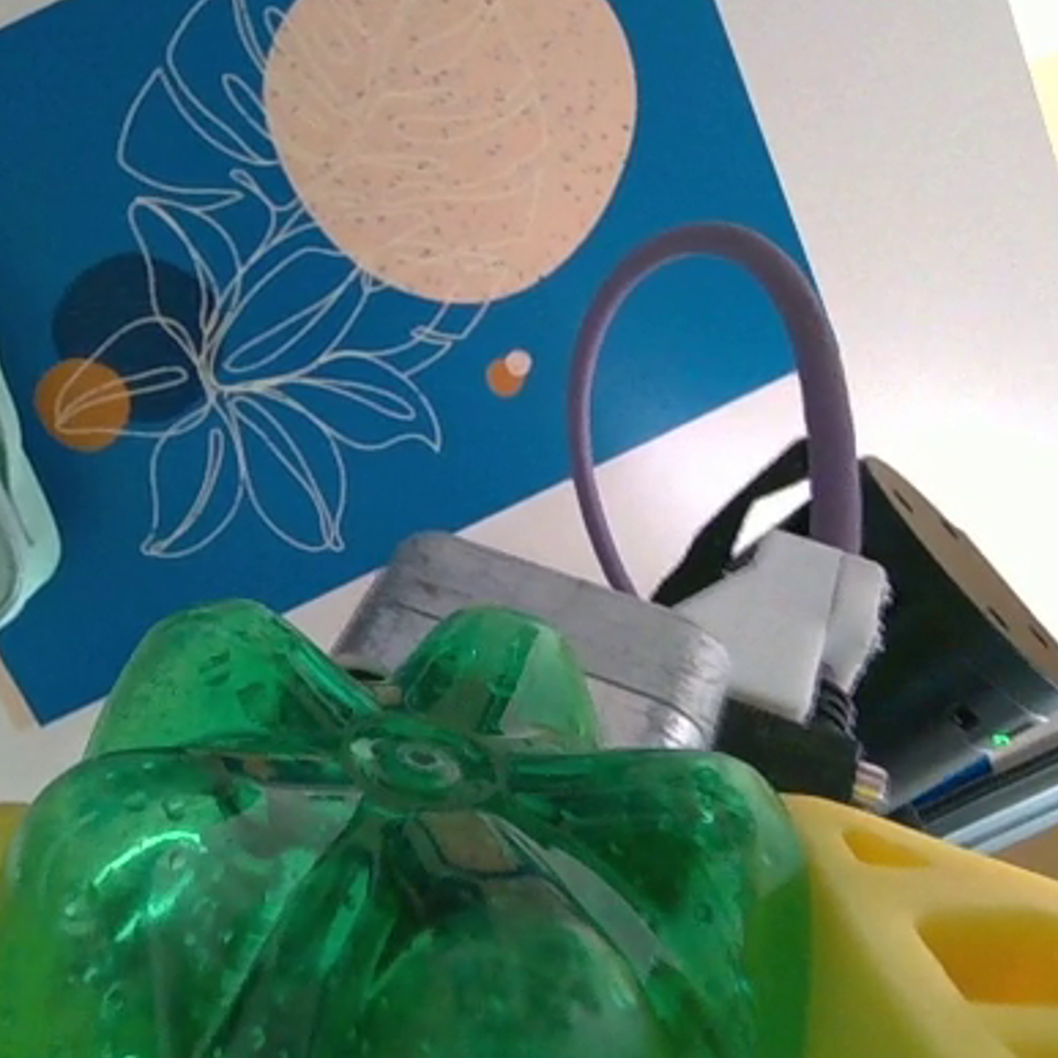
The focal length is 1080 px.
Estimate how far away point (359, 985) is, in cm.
6.8
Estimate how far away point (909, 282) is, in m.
0.74
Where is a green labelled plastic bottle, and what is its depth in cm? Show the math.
Pixel: (310, 898)
Endpoints: (9, 863), (802, 863)
Size in the image = 802 - 9 = 793 px
Actual size ≈ 5.7 cm
Distance = focal length × actual size / size in the image = 1080 × 5.7 / 793 = 7.8 cm
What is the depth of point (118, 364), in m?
0.70
